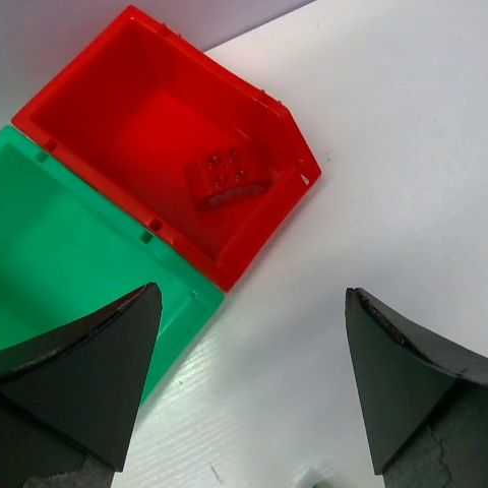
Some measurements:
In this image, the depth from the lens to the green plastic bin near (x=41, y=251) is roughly 31.8 cm.
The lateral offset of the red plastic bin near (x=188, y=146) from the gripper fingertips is 6.4 cm to the left.
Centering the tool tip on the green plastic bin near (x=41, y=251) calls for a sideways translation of 17.8 cm to the left.
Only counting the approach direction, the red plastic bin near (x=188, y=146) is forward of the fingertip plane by 20.1 cm.
